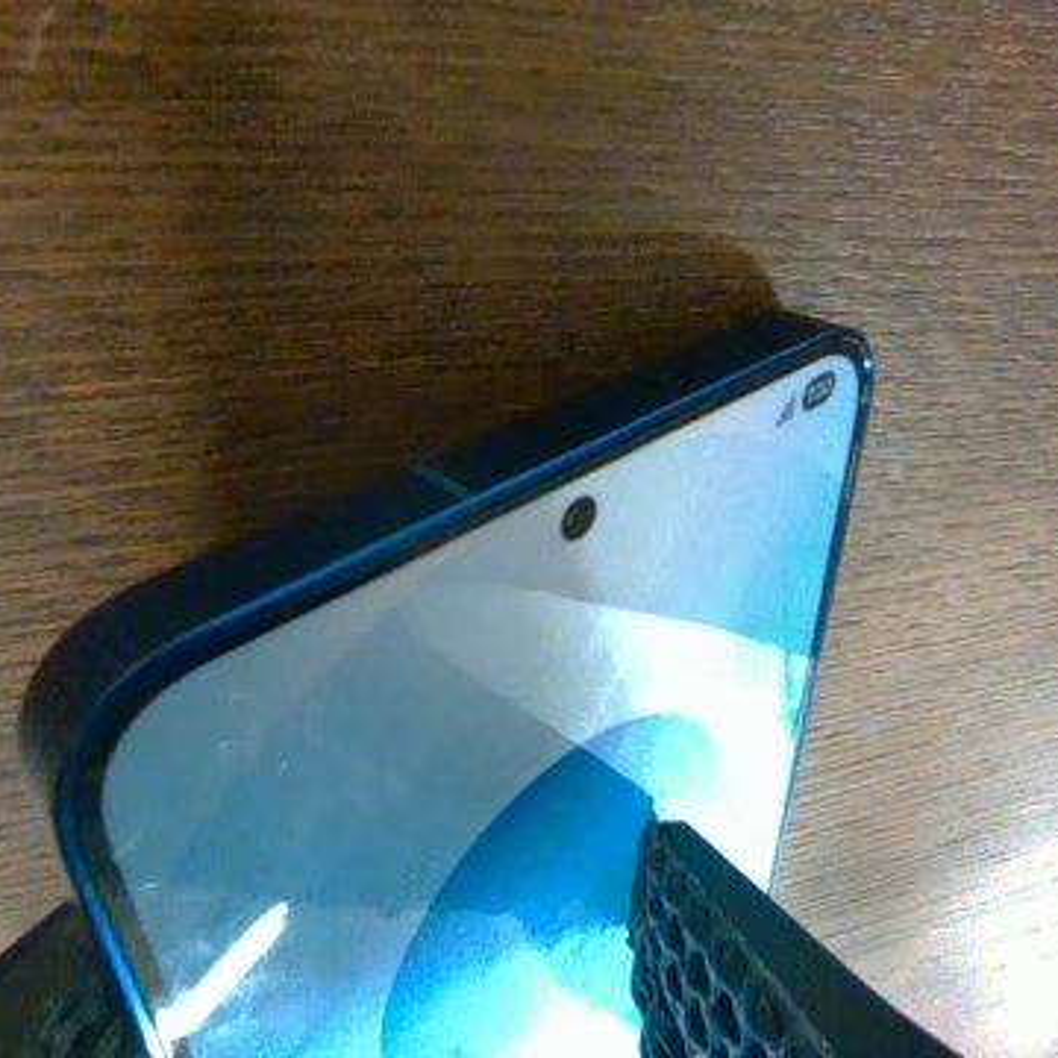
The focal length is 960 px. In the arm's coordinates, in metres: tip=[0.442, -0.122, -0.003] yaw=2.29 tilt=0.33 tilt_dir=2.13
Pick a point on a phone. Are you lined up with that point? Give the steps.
Phone: at (368, 730)
Where the gripper would land: (436, 868)
Error right in the picture ≈ -0.008 m
Error up in the picture ≈ 0.026 m
Picture right, in the arm's axes = (cos(yaw), sin(yaw)) = (cos(2.29), sin(2.29)) = (-0.659, 0.752)
Picture up, in the arm's axes = (-sin(yaw), cos(yaw)) = (-0.752, -0.659)
Move = error right * picture right + error up * picture up = -0.008 * (-0.659, 0.752) + 0.026 * (-0.752, -0.659) = (-0.014, -0.023) m
Target = tip + move = (0.442, -0.122) + (-0.014, -0.023) = (0.428, -0.145) m
Distance to move = sqrt((-0.014)^2 + (-0.023)^2) = 0.027 m
Lined up (within 0.02 m)? 0.027 >= 0.02, so no
